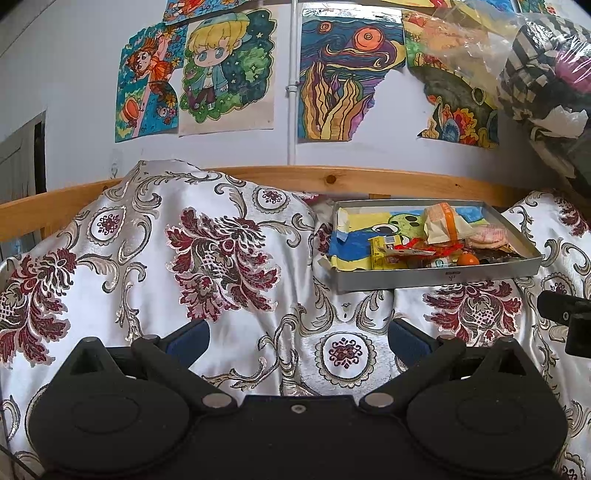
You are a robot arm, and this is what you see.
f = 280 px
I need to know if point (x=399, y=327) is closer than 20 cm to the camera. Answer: yes
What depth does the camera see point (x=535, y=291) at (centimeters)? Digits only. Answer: 30.5
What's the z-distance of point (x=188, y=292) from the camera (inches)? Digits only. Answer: 11.5
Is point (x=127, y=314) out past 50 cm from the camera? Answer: no
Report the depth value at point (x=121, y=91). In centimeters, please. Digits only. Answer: 60.9
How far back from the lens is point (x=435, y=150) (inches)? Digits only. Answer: 22.8
